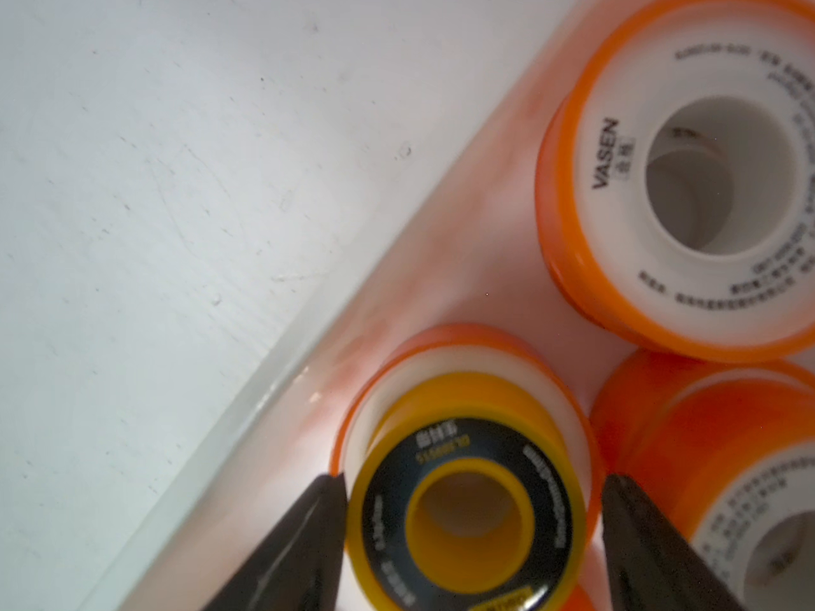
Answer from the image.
- From the camera's view, would pushing the VASEN-marked spool at (612, 153) on its right side make it slide toward the yellow-and-black tape spool at (467, 439)?
- yes
- Tapping the yellow-and-black tape spool at (467, 439) on its left side as the camera sees it: will that move the yellow-and-black tape spool at (467, 439) away from the VASEN-marked spool at (612, 153)?
- no
